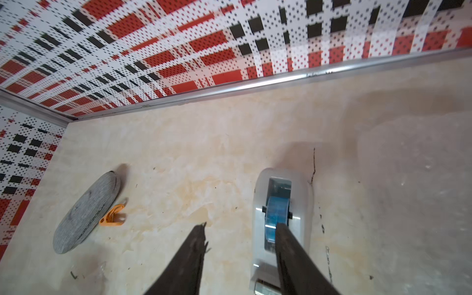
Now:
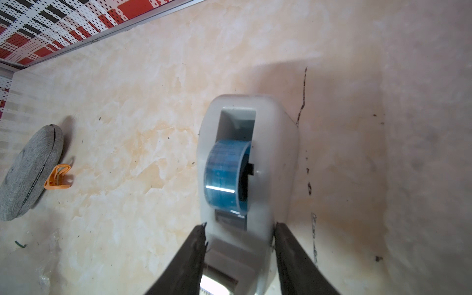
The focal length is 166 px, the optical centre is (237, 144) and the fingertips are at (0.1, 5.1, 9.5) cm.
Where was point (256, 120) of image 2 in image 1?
[292, 186]
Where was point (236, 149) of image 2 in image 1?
[282, 203]
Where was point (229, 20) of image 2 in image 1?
[260, 110]
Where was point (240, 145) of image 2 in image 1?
[284, 200]
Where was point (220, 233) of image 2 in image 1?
[270, 259]
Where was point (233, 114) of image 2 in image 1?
[275, 180]
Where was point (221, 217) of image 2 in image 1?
[271, 248]
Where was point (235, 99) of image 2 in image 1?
[277, 171]
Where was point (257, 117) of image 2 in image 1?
[292, 184]
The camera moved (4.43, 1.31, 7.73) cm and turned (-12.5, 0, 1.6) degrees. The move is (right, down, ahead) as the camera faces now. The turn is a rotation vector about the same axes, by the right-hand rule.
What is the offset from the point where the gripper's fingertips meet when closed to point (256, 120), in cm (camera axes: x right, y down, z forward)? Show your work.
Same point in image 1: (292, 186)
Lens distortion: small
With the camera's turn undone = (292, 186) rotated by (12.5, 0, -1.6) degrees = (291, 147)
Shift in x = 291 − 256 = 35 px
Pixels from centre = 291 − 237 = 54 px
Depth = (focal length × move right − pixels from centre × move ahead) ÷ shift = (166 × 4.43 − 54 × 7.73) ÷ 35 = (735.38 − 417.42) ÷ 35 = 317.96 ÷ 35 = 9.1 cm
Right of the camera = (x − centre x) × depth ÷ focal length = (256 − 237) × 9.1 ÷ 166 = 1.0 cm
Down from the camera = (y − centre y) × depth ÷ focal length = (120 − 144) × 9.1 ÷ 166 = -1.3 cm
Offset = (right, down, depth) − fingertips = (1.0, -1.3, 9.1) − (0.1, 5.1, 9.5) = (0.9, -6.4, -0.4) cm
Would closing now pinch that exact spot? no
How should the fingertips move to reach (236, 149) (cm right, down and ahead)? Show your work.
Same point in image 1: (282, 203)
Lens distortion: small
With the camera's turn undone = (282, 203) rotated by (12.5, 0, -1.6) degrees = (281, 163)
Shift in x = 281 − 236 = 45 px
Pixels from centre = 281 − 237 = 44 px
Depth = (focal length × move right − pixels from centre × move ahead) ÷ shift = (166 × 4.43 − 44 × 7.73) ÷ 45 = (735.38 − 340.12) ÷ 45 = 395.26 ÷ 45 = 8.8 cm
Right of the camera = (x − centre x) × depth ÷ focal length = (236 − 237) × 8.8 ÷ 166 = -0.1 cm
Down from the camera = (y − centre y) × depth ÷ focal length = (149 − 144) × 8.8 ÷ 166 = 0.3 cm
Offset = (right, down, depth) − fingertips = (-0.1, 0.3, 8.8) − (0.1, 5.1, 9.5) = (-0.2, -4.8, -0.7) cm
Would closing now pinch that exact spot? no
